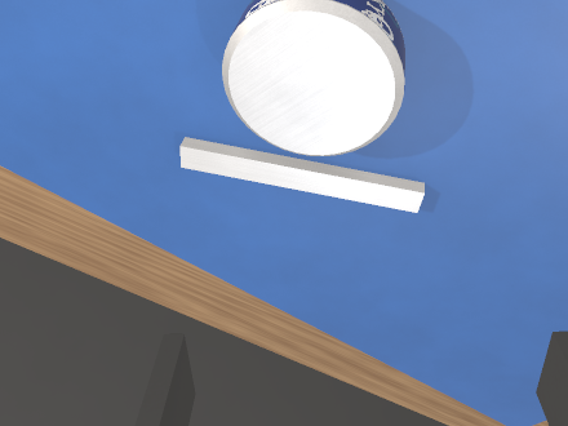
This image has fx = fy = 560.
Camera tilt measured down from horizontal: 43°
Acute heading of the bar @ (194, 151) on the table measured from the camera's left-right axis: 6°
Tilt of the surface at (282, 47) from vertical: 90°
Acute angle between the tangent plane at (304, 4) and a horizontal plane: 46°
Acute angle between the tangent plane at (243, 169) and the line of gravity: 90°
